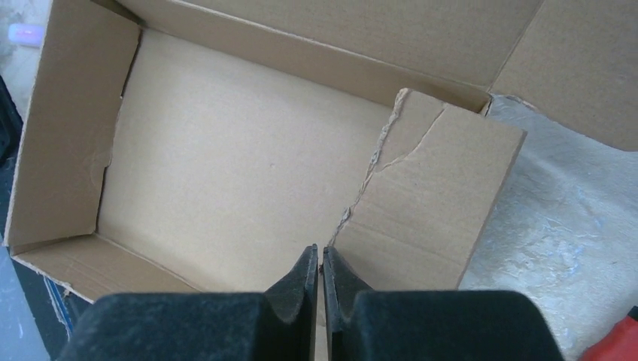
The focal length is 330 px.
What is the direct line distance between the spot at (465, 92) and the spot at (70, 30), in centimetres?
25.0 centimetres.

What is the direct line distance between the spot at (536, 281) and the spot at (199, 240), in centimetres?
23.6 centimetres.

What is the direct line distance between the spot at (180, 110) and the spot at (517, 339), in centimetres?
27.8 centimetres.

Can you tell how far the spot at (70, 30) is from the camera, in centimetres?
21.4 centimetres.

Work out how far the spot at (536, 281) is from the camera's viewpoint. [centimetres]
18.8 centimetres.

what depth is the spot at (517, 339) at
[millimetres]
31 millimetres.

